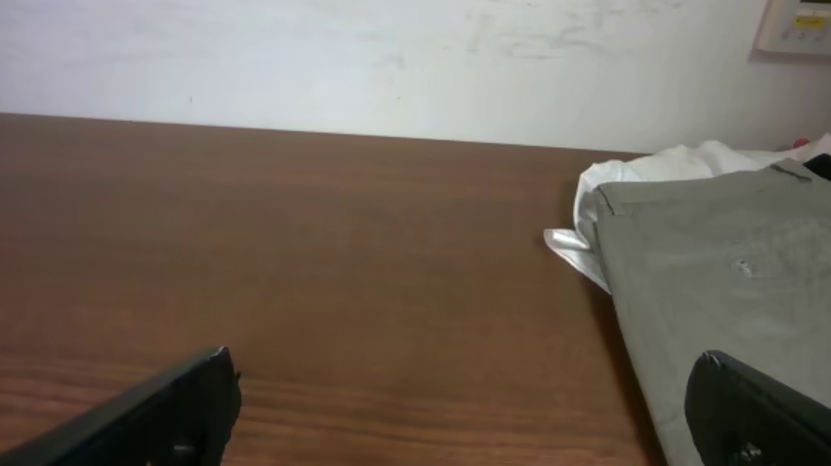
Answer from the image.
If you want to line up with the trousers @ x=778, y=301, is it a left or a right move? Right
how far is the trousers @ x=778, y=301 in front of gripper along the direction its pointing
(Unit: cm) 21.9 cm
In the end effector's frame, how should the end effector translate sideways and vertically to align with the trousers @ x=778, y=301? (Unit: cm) Right: 23.2 cm / down: 14.6 cm
